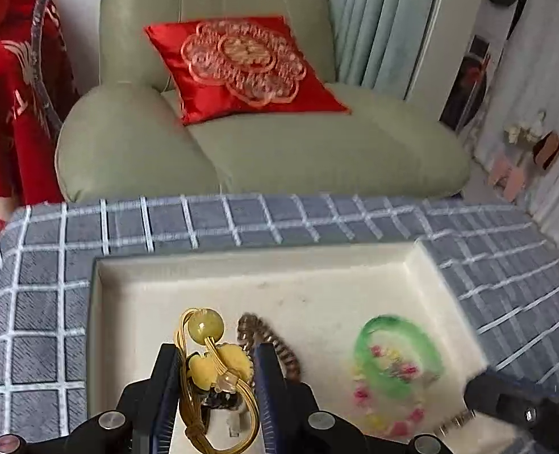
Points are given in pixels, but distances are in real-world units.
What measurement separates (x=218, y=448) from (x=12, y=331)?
165mm

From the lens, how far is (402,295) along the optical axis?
1.021ft

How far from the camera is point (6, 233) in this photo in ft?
0.841

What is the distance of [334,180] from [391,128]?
0.330 meters

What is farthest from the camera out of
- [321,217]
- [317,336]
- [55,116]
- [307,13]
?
[307,13]

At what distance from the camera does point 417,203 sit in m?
0.440

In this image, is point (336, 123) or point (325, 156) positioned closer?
point (325, 156)

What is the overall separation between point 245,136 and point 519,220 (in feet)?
1.787

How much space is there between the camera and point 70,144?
49.0 cm

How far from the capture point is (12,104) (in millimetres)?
487

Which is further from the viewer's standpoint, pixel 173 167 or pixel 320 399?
pixel 173 167

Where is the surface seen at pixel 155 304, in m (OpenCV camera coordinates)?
(-0.090, 0.057, 0.241)

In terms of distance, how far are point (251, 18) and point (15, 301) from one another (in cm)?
95.1

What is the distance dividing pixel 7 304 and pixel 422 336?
32.9 cm

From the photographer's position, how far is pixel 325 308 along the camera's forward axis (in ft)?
0.908

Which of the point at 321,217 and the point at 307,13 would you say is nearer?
the point at 321,217

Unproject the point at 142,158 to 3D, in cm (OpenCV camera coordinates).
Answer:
(-20.5, -10.8, 50.0)

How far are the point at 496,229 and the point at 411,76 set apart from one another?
84.6cm

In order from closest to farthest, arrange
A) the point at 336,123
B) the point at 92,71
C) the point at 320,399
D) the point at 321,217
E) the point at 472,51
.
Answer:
the point at 320,399 → the point at 321,217 → the point at 336,123 → the point at 92,71 → the point at 472,51

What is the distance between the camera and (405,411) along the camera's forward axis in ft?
0.716

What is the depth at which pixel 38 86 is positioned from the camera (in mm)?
524

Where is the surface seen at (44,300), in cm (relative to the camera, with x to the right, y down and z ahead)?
(-17.5, 5.2, 21.6)

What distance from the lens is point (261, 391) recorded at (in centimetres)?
8.9
